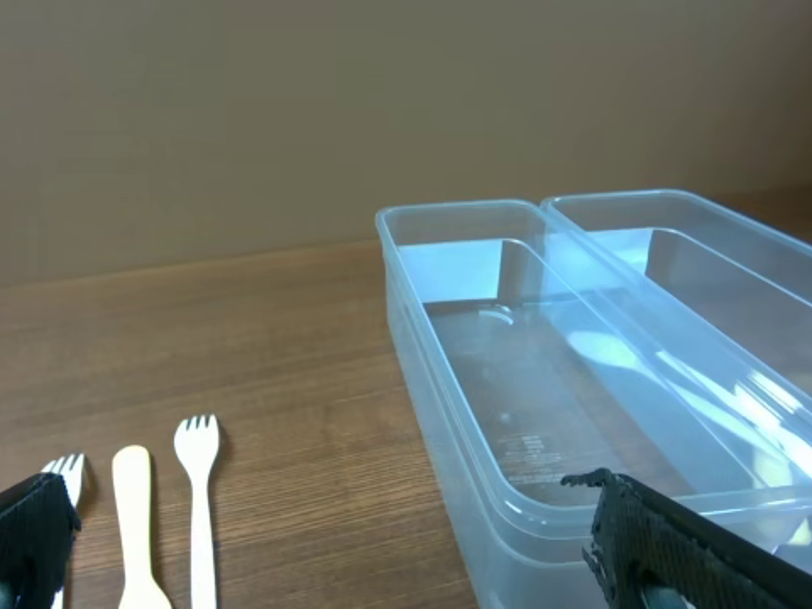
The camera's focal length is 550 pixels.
Should the hand be moved left or right to match up with the container near (562, 386)?
right
The thin white plastic utensil near (137, 543) is on the left or the right of the end effector?
Left, as far as I can tell.
Teleop check — nudging the hand 31 cm forward, would it still be short of the thin white plastic utensil near (137, 543)?
no
please estimate depth for the container near (562, 386)
Maybe 39 cm.
